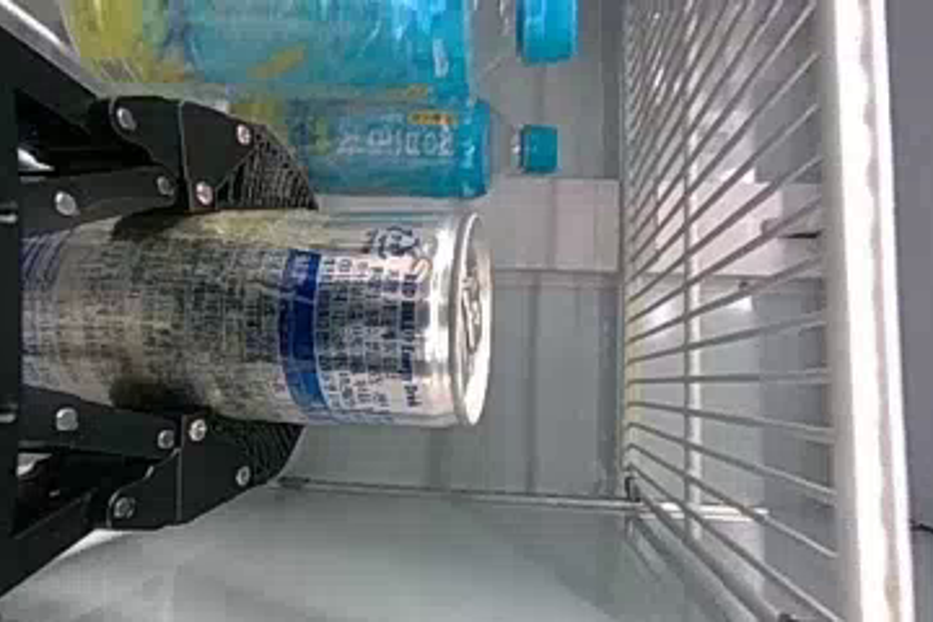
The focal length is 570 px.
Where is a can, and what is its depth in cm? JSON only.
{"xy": [296, 317], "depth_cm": 12.3}
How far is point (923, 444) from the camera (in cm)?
39.1
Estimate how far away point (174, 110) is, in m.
0.123
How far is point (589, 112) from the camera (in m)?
0.520
